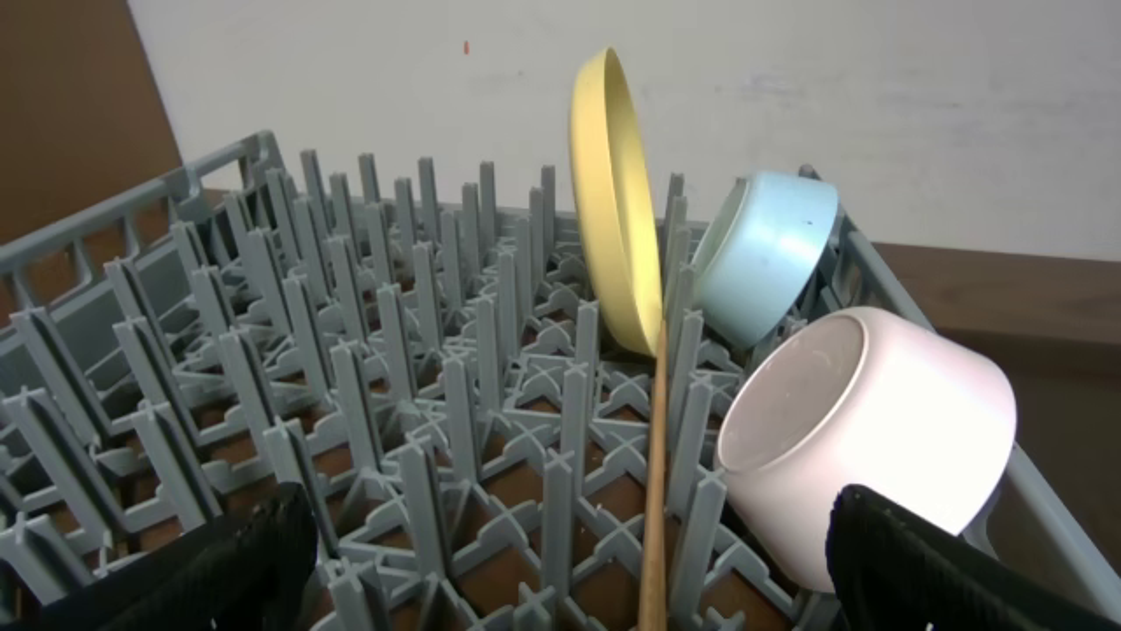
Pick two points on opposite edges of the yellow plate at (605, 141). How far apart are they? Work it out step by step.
Physical size ≈ 16.2 cm
Edges: (593, 59), (634, 350)
Size in pixels = √((634 - 593)² + (350 - 59)²) = 294 px
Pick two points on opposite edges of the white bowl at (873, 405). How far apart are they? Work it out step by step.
Physical size ≈ 10.7 cm
Edges: (752, 532), (975, 354)
Size in pixels = √((975 - 752)² + (532 - 354)²) = 285 px
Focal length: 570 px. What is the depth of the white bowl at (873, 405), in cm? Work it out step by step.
Depth = focal length · physical size / size in pixels = 570 · 10.7 / 285 = 21.4 cm
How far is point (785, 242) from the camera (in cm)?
31.9
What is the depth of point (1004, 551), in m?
0.201
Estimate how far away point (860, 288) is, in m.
0.336
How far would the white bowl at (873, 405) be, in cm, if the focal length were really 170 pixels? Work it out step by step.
Depth = focal length · physical size / size in pixels = 170 · 10.7 / 285 = 6.4 cm
